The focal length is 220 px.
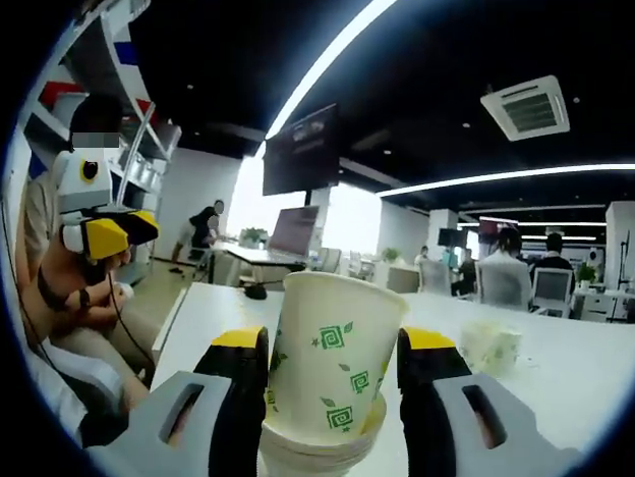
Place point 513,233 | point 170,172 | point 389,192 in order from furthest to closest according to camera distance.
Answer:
1. point 389,192
2. point 170,172
3. point 513,233

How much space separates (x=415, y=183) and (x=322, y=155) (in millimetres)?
4655

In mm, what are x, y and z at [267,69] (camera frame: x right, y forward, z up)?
(-663, 2028, 2083)

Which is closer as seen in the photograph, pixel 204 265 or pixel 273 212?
pixel 204 265

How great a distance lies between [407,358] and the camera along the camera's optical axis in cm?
7.9

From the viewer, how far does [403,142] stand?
315.6 centimetres

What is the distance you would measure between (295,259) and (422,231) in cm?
616.1

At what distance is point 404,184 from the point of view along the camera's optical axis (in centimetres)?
491.5

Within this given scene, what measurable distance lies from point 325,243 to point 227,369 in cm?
534.4

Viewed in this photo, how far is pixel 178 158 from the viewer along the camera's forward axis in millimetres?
4039

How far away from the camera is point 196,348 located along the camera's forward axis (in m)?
0.28

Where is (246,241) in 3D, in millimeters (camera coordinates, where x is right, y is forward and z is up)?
(-1018, 2994, -40)

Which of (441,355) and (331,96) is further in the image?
(331,96)

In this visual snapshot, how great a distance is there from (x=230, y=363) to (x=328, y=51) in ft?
7.19

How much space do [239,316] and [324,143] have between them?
725 mm

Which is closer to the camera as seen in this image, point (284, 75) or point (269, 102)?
point (284, 75)

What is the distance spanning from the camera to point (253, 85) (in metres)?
2.33

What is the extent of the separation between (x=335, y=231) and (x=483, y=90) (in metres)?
4.57

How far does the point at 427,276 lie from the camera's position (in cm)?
202.3

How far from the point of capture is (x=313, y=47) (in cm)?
161.5

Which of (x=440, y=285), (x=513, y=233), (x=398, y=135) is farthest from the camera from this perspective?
(x=398, y=135)

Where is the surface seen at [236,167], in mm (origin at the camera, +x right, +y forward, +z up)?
(-1948, 4707, 1671)

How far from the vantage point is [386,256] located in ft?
14.83
